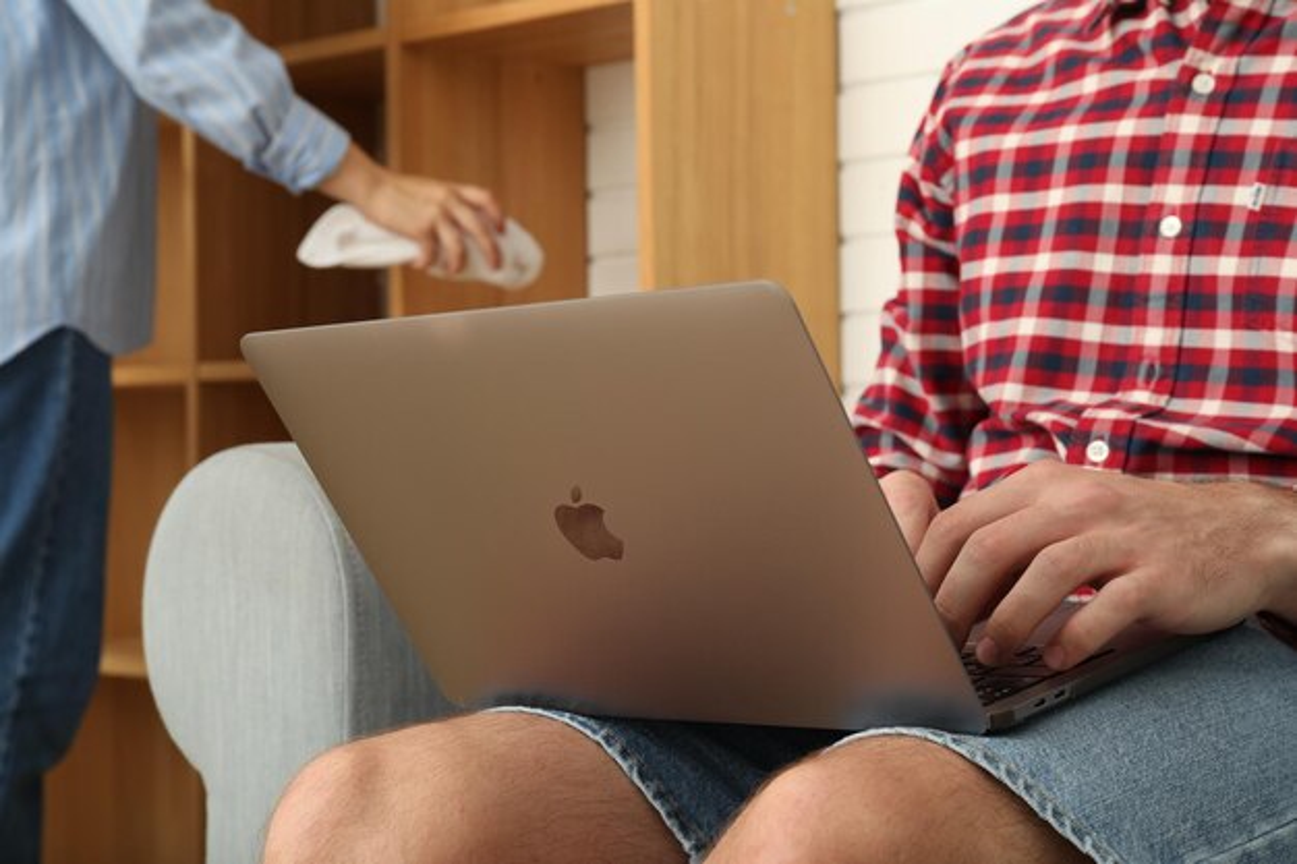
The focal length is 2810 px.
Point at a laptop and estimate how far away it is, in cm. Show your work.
Location: (641, 514)
Edge pixels: (243, 349), (1088, 688)
Apparent size = sqrt((1088 - 243)**2 + (688 - 349)**2) = 910 px
True size ~ 40.0 cm
Distance from the camera = focal length * true size / apparent size = 2810 * 40.0 / 910 = 123.5 cm
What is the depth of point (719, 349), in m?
1.164
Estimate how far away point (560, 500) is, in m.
1.244
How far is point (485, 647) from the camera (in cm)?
134.0
